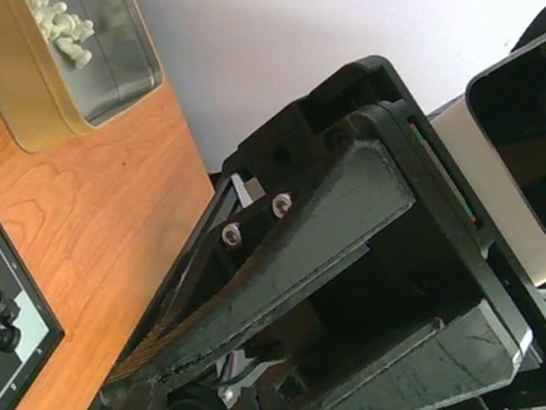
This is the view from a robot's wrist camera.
> The point at (490, 103) vs the point at (103, 221): is the first one farther from the camera?
A: Yes B: No
B
> How far from the camera would you say the point at (127, 236) is?
A: 20.0 inches B: 29.3 inches
A
> What's the distance between the point at (262, 394) and the point at (103, 221)?
A: 11.5 inches B: 16.4 inches
B
> How much distance separates the camera from the point at (25, 73)?
A: 29.1 inches B: 14.4 inches C: 41.3 inches D: 20.5 inches
B
> Could you work out the distance between the point at (143, 85) and the point at (25, 73)?
A: 21.2 inches B: 12.6 inches C: 7.5 inches
C
> Is it the point at (442, 400) or the point at (262, 394) that's farther from the camera?
A: the point at (262, 394) B: the point at (442, 400)
B
> How far away from the viewer does the point at (143, 85) sit?
A: 43.9 inches B: 21.7 inches
B
